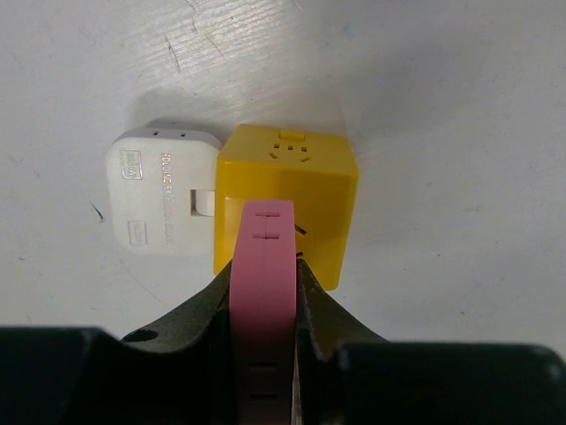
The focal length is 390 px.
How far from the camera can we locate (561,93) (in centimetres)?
19.0

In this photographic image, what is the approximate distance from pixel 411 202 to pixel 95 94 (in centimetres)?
18.2

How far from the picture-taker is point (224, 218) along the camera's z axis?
0.160 metres

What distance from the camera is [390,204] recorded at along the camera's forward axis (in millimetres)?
222

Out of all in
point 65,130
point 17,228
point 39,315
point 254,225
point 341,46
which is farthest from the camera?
point 39,315

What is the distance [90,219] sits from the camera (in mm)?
236

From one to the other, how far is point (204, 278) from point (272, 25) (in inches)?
6.12

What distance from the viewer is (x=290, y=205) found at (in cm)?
13.0

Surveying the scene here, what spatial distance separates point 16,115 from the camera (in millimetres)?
209

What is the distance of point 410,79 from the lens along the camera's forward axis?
0.191 metres

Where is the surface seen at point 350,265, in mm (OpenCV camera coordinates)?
(43, 33, 241)

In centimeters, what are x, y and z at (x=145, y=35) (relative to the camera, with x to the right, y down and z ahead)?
(-6.7, -8.6, 18.9)

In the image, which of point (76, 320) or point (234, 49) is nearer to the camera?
point (234, 49)

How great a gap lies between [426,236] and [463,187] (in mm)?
35

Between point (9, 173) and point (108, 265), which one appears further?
point (108, 265)

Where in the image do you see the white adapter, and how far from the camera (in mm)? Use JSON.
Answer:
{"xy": [160, 192], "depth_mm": 190}

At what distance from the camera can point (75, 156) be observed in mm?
218

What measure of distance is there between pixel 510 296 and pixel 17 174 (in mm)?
315
